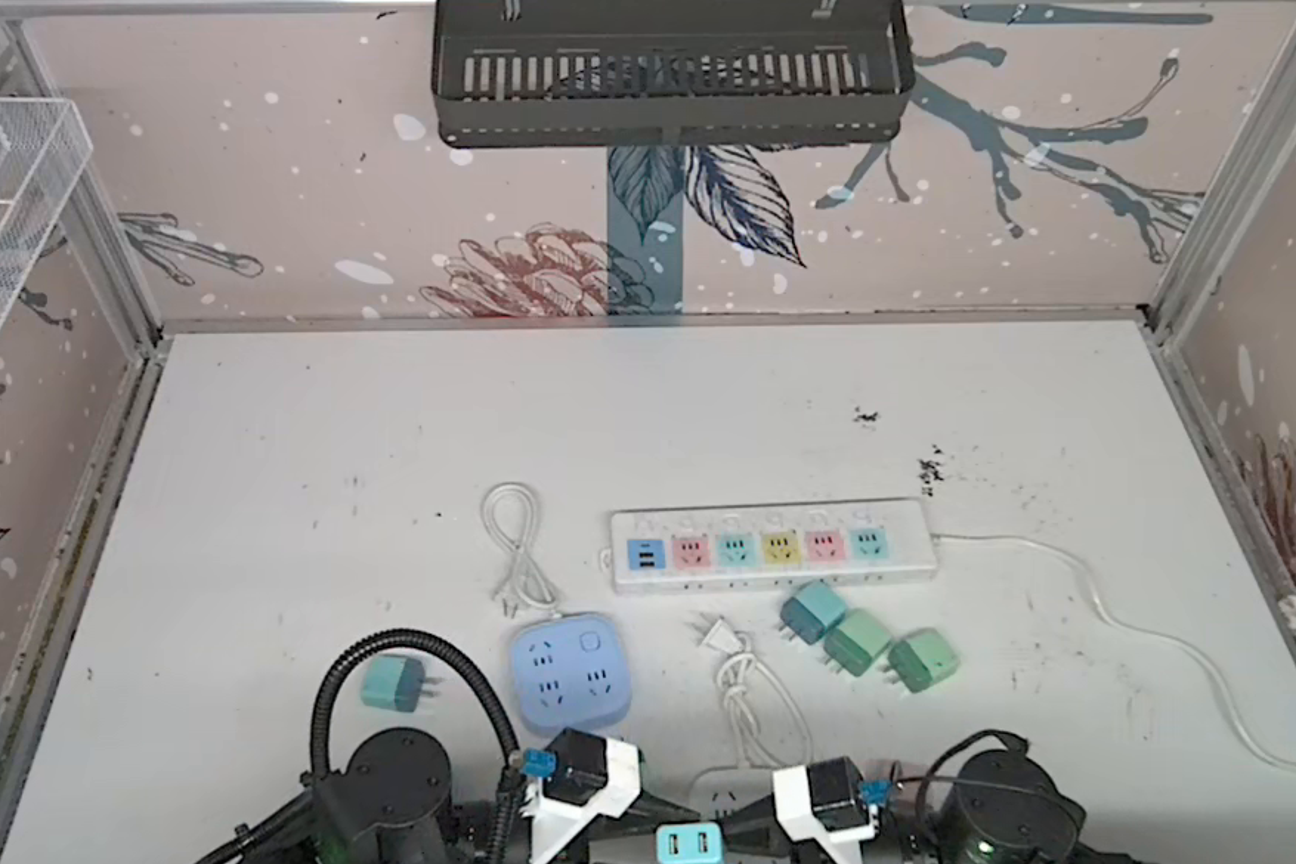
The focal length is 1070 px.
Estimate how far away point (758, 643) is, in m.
0.971
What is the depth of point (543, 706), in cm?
90.8
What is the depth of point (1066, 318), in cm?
126.8
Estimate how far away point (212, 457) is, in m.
1.125
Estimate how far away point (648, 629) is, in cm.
98.3
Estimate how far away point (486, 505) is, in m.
1.065
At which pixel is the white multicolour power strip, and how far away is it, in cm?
(776, 547), 100.6 cm
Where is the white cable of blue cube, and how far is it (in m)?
(512, 510), 1.065 m
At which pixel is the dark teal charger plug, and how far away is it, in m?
(816, 607), 0.969 m
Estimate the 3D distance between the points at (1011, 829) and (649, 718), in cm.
38.6
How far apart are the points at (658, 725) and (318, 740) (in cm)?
42.7
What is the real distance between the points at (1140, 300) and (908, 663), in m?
0.604
